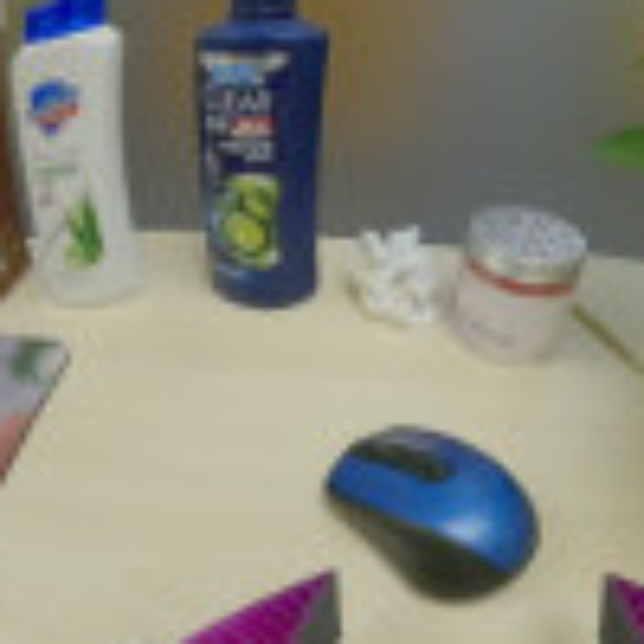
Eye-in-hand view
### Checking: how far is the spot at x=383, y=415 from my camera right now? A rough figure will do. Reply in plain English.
I'd say 11 in.

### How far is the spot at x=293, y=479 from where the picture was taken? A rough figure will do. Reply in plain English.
Somewhere near 10 in.

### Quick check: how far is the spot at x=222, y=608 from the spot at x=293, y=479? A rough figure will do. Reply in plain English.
Estimated: 3 in.

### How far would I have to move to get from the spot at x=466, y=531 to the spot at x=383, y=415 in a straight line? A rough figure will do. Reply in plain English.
Close to 4 in.

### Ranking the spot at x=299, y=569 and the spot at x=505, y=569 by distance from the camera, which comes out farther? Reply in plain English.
It's the spot at x=299, y=569.

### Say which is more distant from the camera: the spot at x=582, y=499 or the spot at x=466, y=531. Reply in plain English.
I'd go with the spot at x=582, y=499.

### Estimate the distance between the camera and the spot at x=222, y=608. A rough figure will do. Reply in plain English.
About 8 in.

